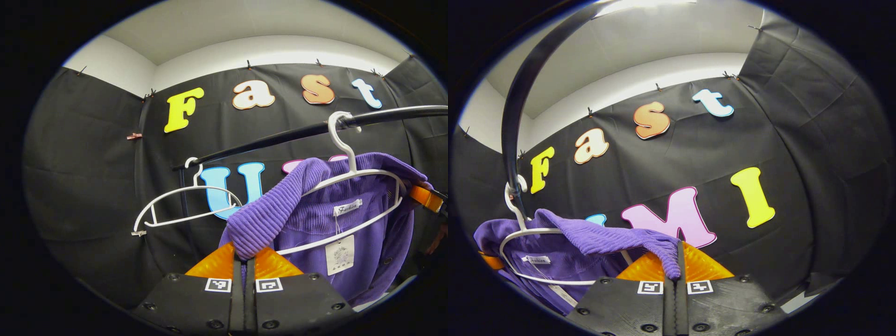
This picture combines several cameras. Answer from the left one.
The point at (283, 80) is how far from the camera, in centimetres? 68.6 centimetres
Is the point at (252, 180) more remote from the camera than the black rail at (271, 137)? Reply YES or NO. YES
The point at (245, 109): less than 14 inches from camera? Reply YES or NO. NO
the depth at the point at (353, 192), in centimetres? 13.6 centimetres
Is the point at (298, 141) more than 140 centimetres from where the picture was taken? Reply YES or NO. NO
